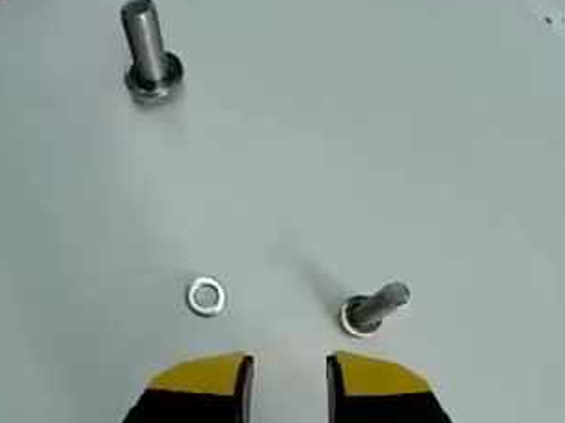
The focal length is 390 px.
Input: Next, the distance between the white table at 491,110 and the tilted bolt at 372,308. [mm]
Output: The distance is about 186 mm.
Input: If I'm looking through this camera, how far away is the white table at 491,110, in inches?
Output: I'd say 9.7 in.
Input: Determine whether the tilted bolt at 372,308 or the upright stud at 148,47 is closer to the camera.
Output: The tilted bolt sits closer.
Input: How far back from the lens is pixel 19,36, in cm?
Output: 25.1 cm, roughly.
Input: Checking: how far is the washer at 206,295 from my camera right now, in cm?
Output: That's 18.3 cm.
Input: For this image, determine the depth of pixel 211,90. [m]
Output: 0.235 m from the camera.
